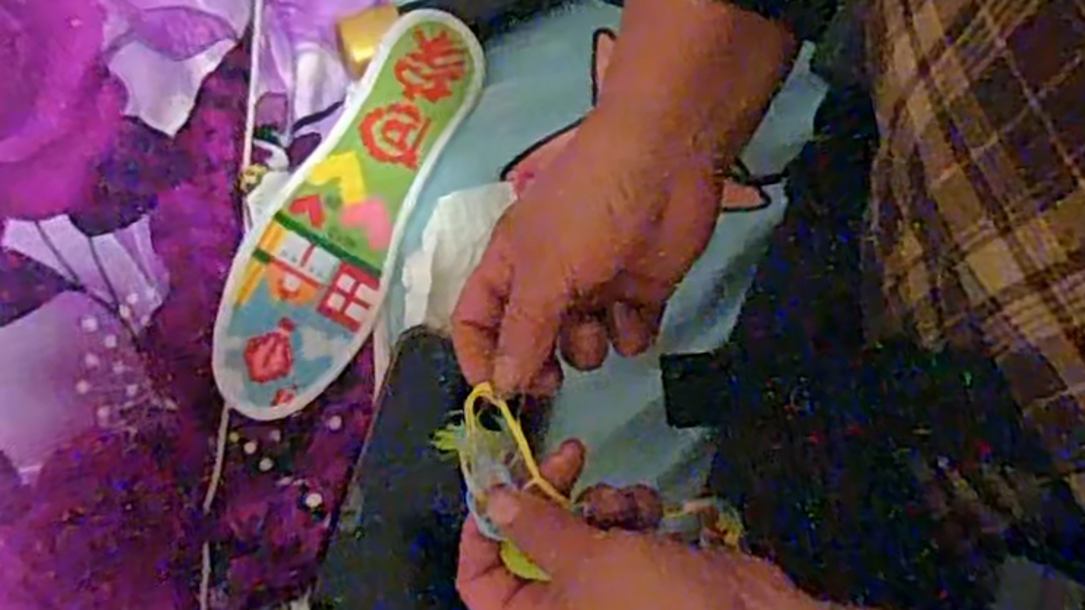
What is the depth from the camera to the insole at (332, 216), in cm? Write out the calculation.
Edges: (430, 10), (249, 420)
Physical size across the view ≈ 21.7 cm
Size in the image = √((430 - 249)² + (420 - 10)²) = 448 px
Focal length ≈ 1010 px
Depth = focal length · physical size / size in the image = 1010 · 21.7 / 448 = 48.9 cm
